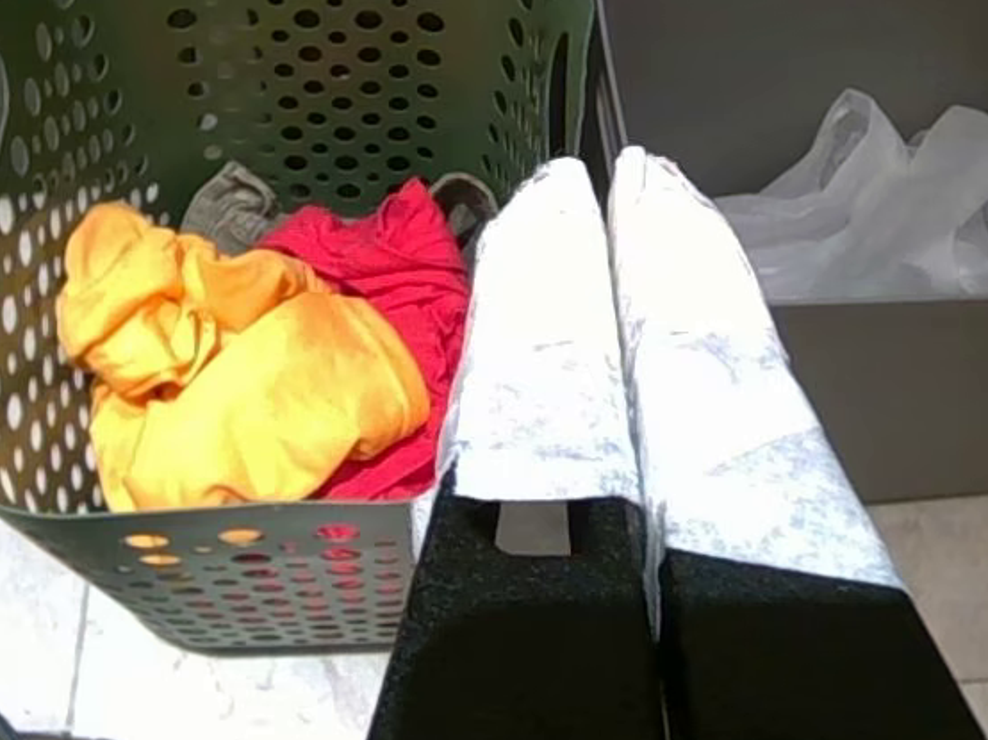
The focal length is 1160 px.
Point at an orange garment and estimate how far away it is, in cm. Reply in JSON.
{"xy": [254, 366], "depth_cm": 62.6}
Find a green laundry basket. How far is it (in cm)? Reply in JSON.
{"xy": [316, 32], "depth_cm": 72.9}
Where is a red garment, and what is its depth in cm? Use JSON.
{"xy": [387, 255], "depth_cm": 71.1}
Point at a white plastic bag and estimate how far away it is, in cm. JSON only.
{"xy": [896, 220], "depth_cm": 67.6}
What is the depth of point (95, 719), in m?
0.670
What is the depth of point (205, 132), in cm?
78.5
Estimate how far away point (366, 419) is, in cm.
62.2
